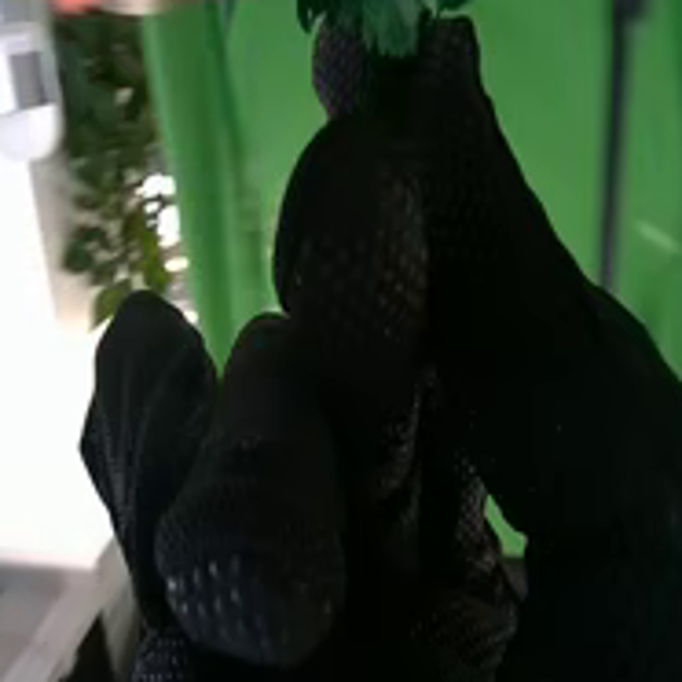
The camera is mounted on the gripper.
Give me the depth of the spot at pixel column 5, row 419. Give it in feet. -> approx. 8.8 ft
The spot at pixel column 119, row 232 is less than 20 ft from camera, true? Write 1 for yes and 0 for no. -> 1
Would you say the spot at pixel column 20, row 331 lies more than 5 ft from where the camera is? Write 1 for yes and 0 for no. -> 1
